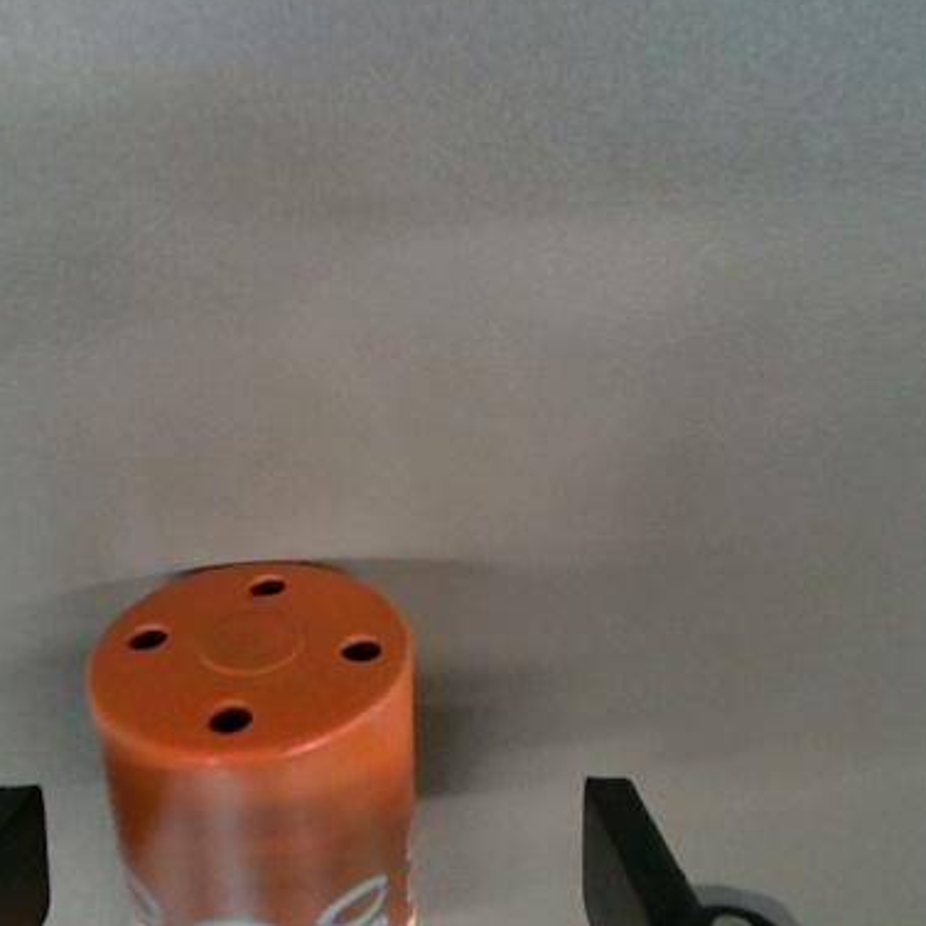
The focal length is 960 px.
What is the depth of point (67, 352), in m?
0.13
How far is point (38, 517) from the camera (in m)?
0.14
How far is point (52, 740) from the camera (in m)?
0.16
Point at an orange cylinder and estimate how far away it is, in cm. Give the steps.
Pixel: (254, 684)
Endpoints: (111, 798), (413, 793)
Apparent size = sqrt((413 - 111)^2 + (798 - 793)^2) = 302 px
Actual size: about 4.0 cm
Distance from the camera = focal length * actual size / apparent size = 960 * 4.0 / 302 = 12.7 cm
